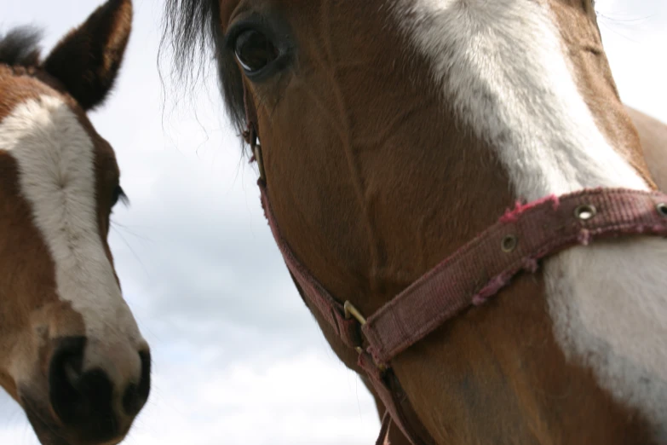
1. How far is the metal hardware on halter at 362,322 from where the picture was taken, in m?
0.562
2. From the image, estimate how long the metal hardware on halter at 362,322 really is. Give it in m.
0.045
